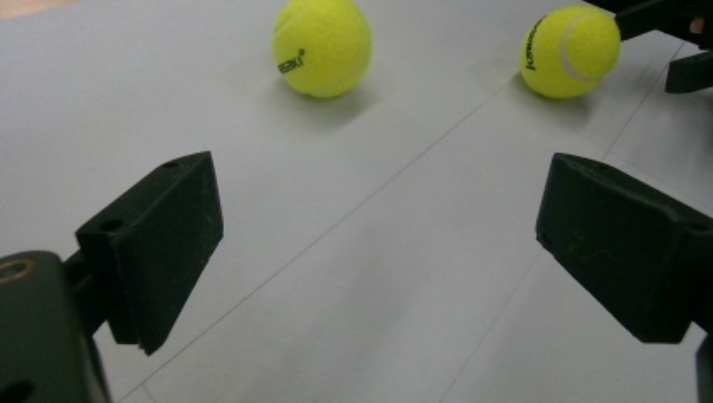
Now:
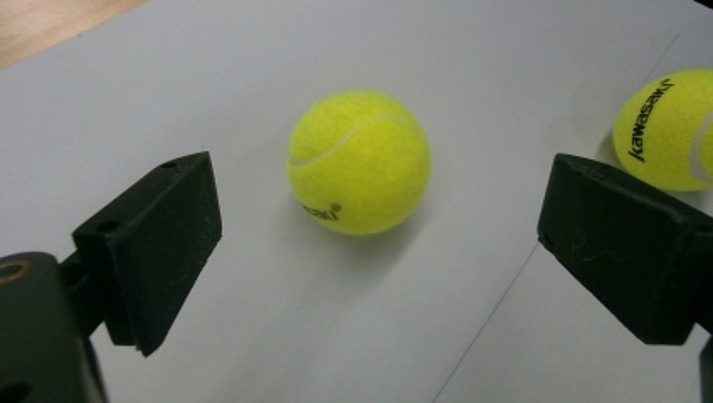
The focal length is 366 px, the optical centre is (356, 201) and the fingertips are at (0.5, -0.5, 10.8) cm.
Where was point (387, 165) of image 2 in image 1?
[335, 21]
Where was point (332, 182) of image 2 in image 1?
[299, 31]
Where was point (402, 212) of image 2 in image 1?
[348, 63]
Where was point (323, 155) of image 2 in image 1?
[294, 16]
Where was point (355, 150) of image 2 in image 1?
[314, 10]
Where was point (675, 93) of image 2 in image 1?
[548, 17]
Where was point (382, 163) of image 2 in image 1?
[332, 19]
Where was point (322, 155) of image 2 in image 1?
[293, 16]
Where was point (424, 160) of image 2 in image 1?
[364, 31]
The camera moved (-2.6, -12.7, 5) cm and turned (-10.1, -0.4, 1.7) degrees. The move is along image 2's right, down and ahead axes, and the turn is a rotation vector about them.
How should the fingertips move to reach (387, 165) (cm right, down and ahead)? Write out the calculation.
In image 1: (335, 21)
Lens distortion: small
Corrected for the turn = (335, 21) rotated by (10.1, 0.4, -1.7) degrees = (328, -67)
Parallax in y = -67 - 165 = -232 px
Pixels from centre = -67 - 201 = -268 px
Depth = (focal length * move down - pixels from centre * move ahead) / parallax = (366 * (-12.7) - (-268) * 5) / (-232) = (-4648.2 - (-1340)) / (-232) = -3308.2 / (-232) = 14.3 cm
Right of the camera = (x - centre x) * depth / focal length = (387 - 356) * 14.3 / 366 = 1.2 cm
Down from the camera = (y - centre y) * depth / focal length = (165 - 201) * 14.3 / 366 = -1.4 cm
Offset = (right, down, depth) - fingertips = (1.2, -1.4, 14.3) - (0.5, -0.5, 10.8) = (0.7, -0.9, 3.5) cm
Between the fingers? no
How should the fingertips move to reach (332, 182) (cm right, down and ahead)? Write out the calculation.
In image 1: (299, 31)
Lens distortion: small
Corrected for the turn = (299, 31) rotated by (10.1, 0.4, -1.7) degrees = (289, -53)
Parallax in y = -53 - 182 = -235 px
Pixels from centre = -53 - 201 = -254 px
Depth = (focal length * move down - pixels from centre * move ahead) / parallax = (366 * (-12.7) - (-254) * 5) / (-235) = (-4648.2 - (-1270)) / (-235) = -3378.2 / (-235) = 14.4 cm
Right of the camera = (x - centre x) * depth / focal length = (332 - 356) * 14.4 / 366 = -0.9 cm
Down from the camera = (y - centre y) * depth / focal length = (182 - 201) * 14.4 / 366 = -0.7 cm
Offset = (right, down, depth) - fingertips = (-0.9, -0.7, 14.4) - (0.5, -0.5, 10.8) = (-1.4, -0.2, 3.6) cm
Between the fingers? no
